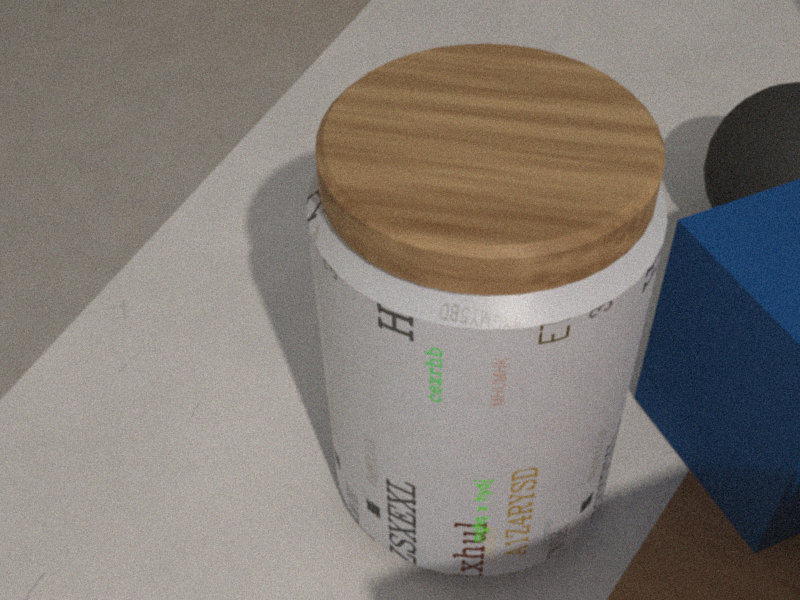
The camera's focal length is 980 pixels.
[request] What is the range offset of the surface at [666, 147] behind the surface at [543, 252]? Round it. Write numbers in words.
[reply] twenty-four centimetres
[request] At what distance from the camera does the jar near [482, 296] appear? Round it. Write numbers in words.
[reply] twenty-two centimetres
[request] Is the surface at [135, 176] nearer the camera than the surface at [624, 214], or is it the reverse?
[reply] the surface at [624, 214]
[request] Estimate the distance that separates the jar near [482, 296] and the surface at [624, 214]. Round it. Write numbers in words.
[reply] four centimetres
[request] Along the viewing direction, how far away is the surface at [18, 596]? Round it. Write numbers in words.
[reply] thirty centimetres
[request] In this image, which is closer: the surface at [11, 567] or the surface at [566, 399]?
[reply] the surface at [566, 399]
